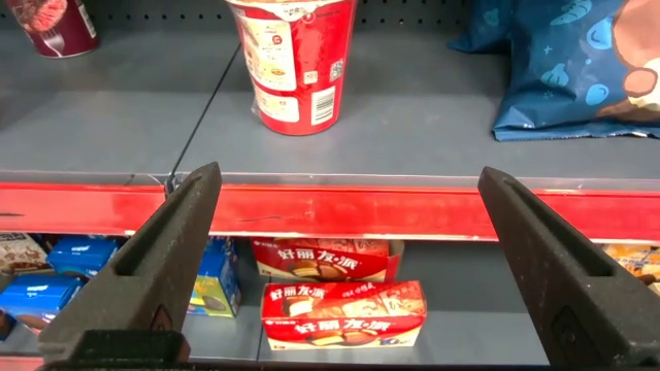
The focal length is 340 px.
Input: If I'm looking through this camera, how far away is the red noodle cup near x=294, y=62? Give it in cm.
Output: 23.0 cm, roughly.
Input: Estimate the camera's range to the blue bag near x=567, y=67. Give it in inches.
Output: Roughly 9.6 in from the viewpoint.
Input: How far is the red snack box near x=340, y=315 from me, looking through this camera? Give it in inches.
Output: It's roughly 18.3 in from the lens.
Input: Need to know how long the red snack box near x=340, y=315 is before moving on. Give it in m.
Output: It's about 0.231 m long.
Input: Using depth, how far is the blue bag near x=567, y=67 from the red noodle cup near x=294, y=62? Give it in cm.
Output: About 19.7 cm.
